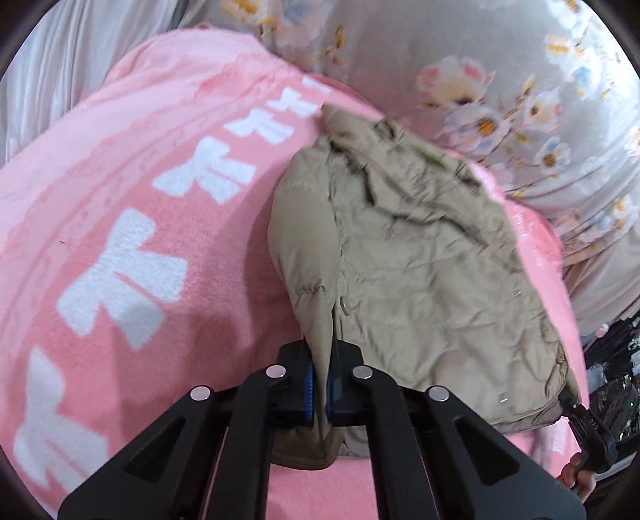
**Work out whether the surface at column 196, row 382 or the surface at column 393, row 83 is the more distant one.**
surface at column 393, row 83

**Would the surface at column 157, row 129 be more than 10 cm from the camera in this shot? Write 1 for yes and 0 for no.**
1

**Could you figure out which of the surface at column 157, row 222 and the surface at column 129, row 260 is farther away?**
surface at column 157, row 222

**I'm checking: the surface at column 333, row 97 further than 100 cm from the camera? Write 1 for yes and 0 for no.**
0

